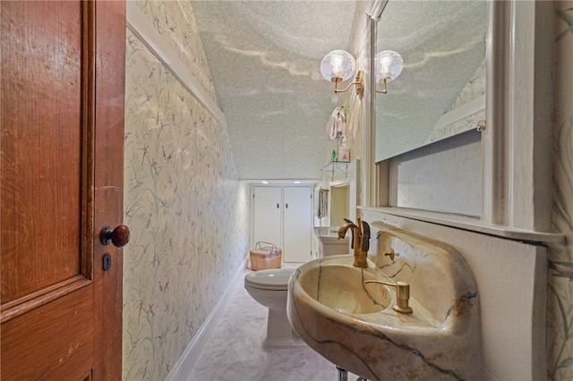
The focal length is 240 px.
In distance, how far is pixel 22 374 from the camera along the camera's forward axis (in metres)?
0.40

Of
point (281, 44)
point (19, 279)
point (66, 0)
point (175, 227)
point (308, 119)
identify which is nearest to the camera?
point (19, 279)

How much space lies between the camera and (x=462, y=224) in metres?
0.50

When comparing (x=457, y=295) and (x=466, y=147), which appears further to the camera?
(x=466, y=147)

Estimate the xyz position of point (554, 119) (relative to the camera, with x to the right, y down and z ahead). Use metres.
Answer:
(0.41, -0.11, 0.36)

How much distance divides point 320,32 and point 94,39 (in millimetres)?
1553

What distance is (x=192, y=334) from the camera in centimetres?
152

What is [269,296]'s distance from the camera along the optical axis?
161 centimetres

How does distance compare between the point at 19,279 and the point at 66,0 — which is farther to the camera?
the point at 66,0

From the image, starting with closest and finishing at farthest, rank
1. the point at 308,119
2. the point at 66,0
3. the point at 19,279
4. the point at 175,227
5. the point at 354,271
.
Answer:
the point at 19,279 → the point at 66,0 → the point at 354,271 → the point at 175,227 → the point at 308,119

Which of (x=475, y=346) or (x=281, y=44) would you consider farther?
(x=281, y=44)

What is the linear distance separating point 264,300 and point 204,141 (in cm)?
123

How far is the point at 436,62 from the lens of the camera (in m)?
0.74

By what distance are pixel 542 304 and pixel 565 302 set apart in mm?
25

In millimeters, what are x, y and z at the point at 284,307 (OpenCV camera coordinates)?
(-16, 820, 1655)

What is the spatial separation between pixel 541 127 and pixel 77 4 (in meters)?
0.92

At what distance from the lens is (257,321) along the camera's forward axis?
205cm

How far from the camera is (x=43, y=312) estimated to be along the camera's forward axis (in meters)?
0.44

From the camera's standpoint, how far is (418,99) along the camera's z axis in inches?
33.3

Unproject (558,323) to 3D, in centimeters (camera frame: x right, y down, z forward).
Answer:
(40, 19, 35)

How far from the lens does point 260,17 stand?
1.62 metres

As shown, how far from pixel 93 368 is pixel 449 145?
3.56 ft

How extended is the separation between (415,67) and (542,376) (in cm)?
90
